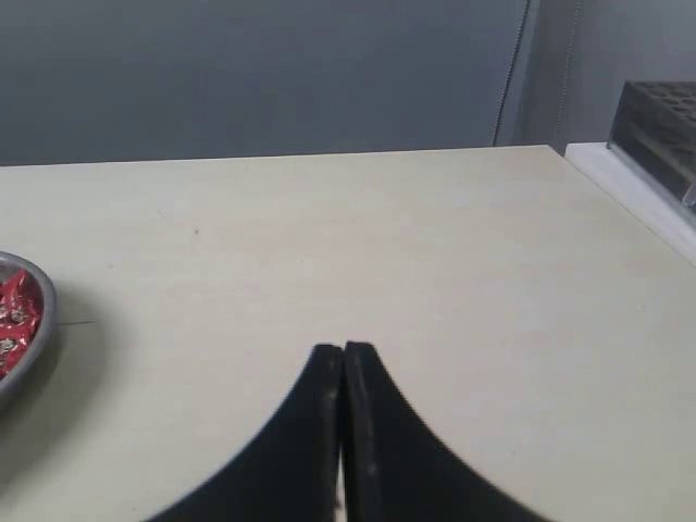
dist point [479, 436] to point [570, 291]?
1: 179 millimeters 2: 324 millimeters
1: 179 millimeters
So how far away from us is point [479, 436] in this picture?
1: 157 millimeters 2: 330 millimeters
2: 330 millimeters
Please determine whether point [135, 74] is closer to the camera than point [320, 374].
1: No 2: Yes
1: No
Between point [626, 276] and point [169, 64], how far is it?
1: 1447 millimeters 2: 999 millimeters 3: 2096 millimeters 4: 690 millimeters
4: 690 millimeters
